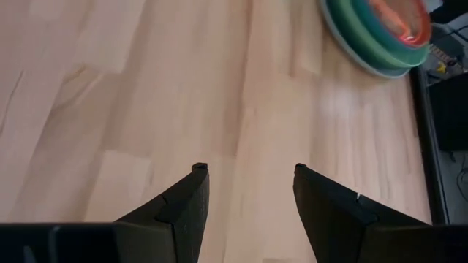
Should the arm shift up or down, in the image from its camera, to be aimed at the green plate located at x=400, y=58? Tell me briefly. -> Go up.
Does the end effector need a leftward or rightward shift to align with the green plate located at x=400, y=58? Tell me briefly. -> Right, as far as I can tell.
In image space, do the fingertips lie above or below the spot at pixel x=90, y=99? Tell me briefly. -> The fingertips appear below the spot at pixel x=90, y=99 in the 2D image.
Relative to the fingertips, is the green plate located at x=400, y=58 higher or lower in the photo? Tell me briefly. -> In the photo, the green plate located at x=400, y=58 appears higher than the fingertips.
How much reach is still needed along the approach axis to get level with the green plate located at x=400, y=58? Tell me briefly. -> Around 33.0 cm to go.
